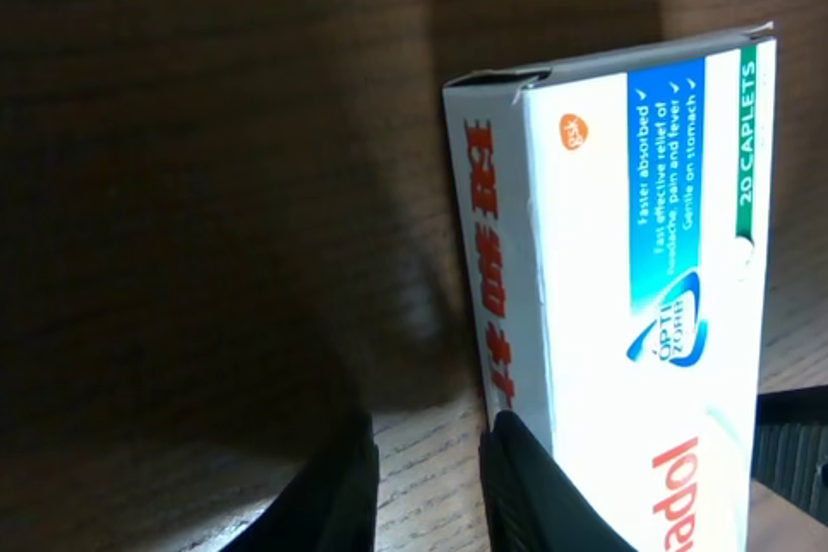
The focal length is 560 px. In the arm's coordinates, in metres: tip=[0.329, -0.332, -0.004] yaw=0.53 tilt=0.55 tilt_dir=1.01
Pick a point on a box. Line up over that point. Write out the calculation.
Box: pixel (612, 141)
Going straight down, the gripper lands at: (399, 421)
Offset right in the picture ≈ 0.020 m
Offset up in the picture ≈ 0.051 m
Picture right, in the arm's axes = (cos(yaw), sin(yaw)) = (cos(0.53), sin(0.53)) = (0.863, 0.506)
Picture up, in the arm's axes = (-sin(yaw), cos(yaw)) = (-0.506, 0.863)
Move = offset right * picture right + offset up * picture up = 0.020 * (0.863, 0.506) + 0.051 * (-0.506, 0.863) = (-0.009, 0.054) m
Target = tip + move = (0.329, -0.332) + (-0.009, 0.054) = (0.320, -0.278) m
Distance to move = sqrt((-0.009)^2 + 0.054^2) = 0.055 m
Lined up before the move (within 0.02 m)? 0.055 >= 0.02, so no
